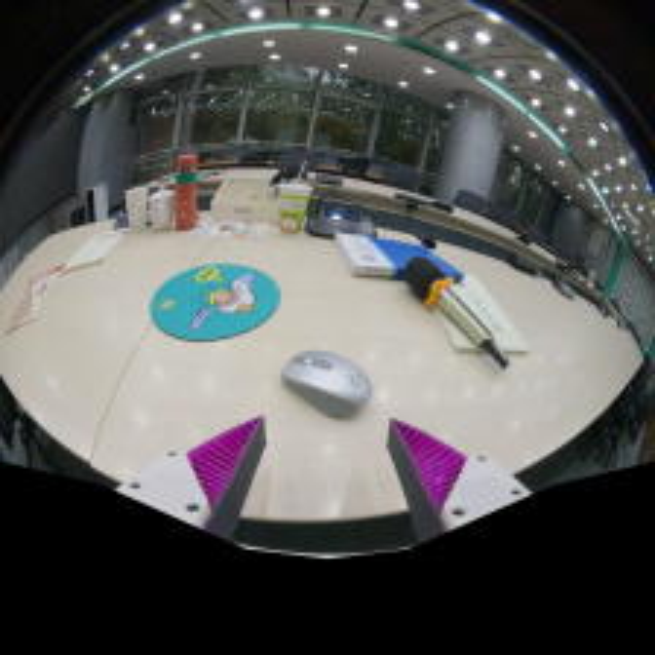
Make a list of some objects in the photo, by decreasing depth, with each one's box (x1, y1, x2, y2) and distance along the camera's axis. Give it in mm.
1. black office chair: [310, 152, 342, 173], 3912 mm
2. black office chair: [219, 146, 249, 164], 3402 mm
3. black office chair: [482, 202, 518, 231], 3157 mm
4. black office chair: [453, 190, 485, 213], 2906 mm
5. black office chair: [383, 167, 418, 193], 2856 mm
6. black office chair: [342, 158, 368, 178], 2573 mm
7. beige box: [211, 178, 278, 222], 695 mm
8. paper sheet: [211, 222, 269, 240], 634 mm
9. cream paper notebook: [436, 275, 529, 354], 557 mm
10. white cup: [149, 190, 175, 231], 542 mm
11. white cup: [126, 187, 146, 231], 515 mm
12. red bottle: [175, 155, 199, 231], 500 mm
13. black microphone: [404, 257, 509, 368], 444 mm
14. round teal mouse pad: [152, 263, 281, 342], 368 mm
15. silver computer mouse: [281, 351, 371, 418], 254 mm

